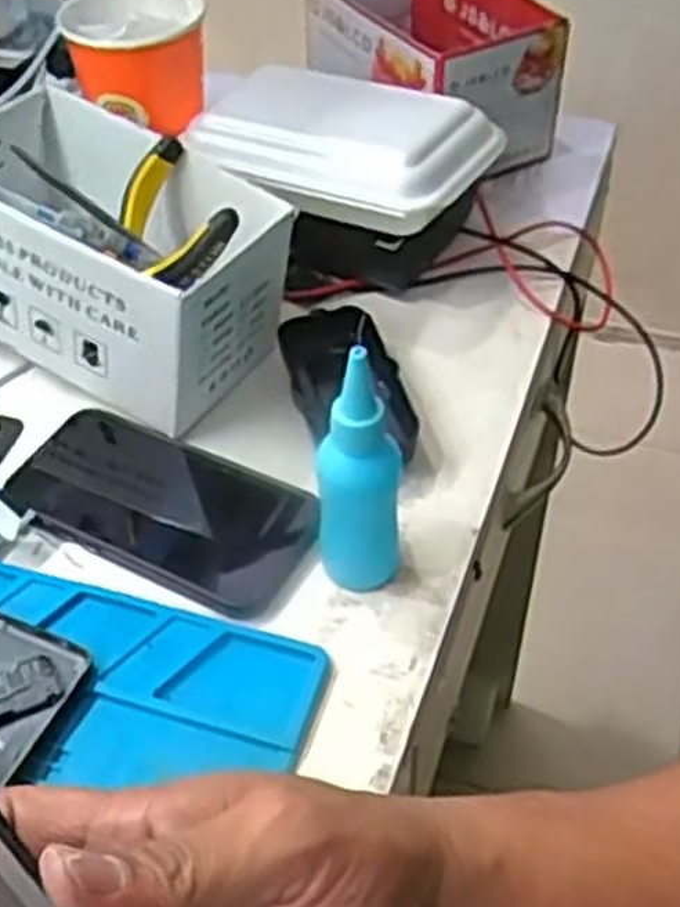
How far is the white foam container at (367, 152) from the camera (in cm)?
61.0
